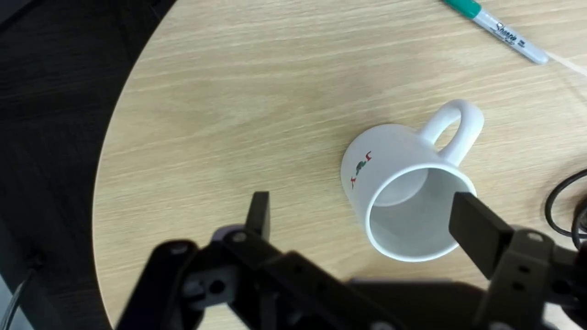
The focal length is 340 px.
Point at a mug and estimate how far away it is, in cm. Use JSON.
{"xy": [392, 207], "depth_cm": 37.5}
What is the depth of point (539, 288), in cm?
8.4
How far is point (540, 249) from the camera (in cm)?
10.9
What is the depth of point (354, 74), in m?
0.328
